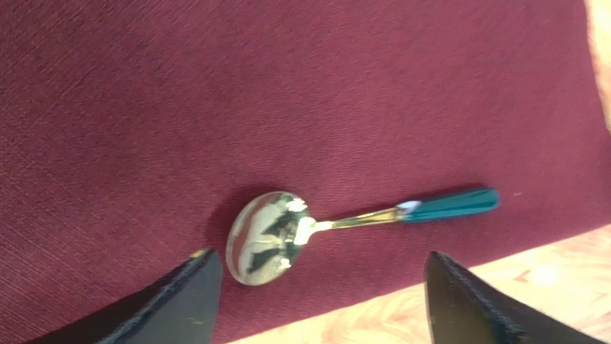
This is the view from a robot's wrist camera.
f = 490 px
The surface at (231, 214) — depth?
Answer:
202 mm.
The surface at (101, 163) — depth?
Answer:
168 mm.
The surface at (360, 92) — depth?
Answer:
225 mm.
The surface at (388, 45) — depth?
Answer:
228 mm.
The surface at (545, 232) — depth?
Answer:
345 mm.
The surface at (566, 74) — depth?
Answer:
326 mm.
